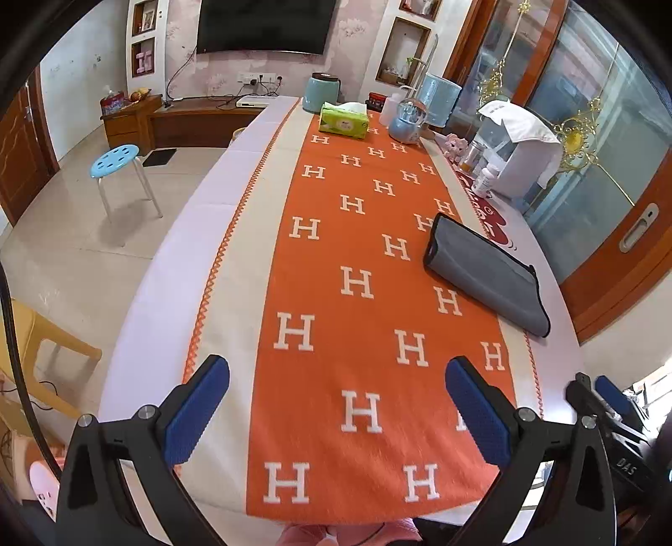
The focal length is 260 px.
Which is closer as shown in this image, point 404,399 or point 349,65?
point 404,399

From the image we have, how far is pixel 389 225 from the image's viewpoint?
452 millimetres

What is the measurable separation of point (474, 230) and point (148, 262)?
147.2 centimetres

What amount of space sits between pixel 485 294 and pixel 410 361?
0.633ft

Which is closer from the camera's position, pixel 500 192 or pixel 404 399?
pixel 404 399

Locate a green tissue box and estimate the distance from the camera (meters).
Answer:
[343,121], 0.609 meters

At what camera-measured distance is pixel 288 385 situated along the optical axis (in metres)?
0.263

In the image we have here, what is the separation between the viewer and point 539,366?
34.6 centimetres

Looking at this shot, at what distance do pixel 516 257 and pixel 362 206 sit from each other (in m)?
0.401

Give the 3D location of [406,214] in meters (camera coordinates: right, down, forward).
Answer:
(0.141, -0.137, 0.483)

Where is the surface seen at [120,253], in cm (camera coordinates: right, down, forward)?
(-126.0, -18.3, 112.4)

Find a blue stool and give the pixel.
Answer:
(115, 157)

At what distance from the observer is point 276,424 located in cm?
23.6

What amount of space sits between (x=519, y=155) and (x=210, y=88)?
2446 millimetres

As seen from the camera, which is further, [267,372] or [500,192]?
[500,192]

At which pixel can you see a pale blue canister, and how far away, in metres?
[321, 92], 0.658 metres

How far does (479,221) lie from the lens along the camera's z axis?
55.0cm

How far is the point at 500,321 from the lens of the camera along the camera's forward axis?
14.99 inches

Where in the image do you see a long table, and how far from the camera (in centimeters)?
(138,327), 25.3 centimeters

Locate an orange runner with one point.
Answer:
(357,251)

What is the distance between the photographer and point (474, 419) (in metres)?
0.079

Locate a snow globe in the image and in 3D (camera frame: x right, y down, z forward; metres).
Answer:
(407, 119), at (0.224, -0.509, 0.661)

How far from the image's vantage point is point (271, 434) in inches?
9.00
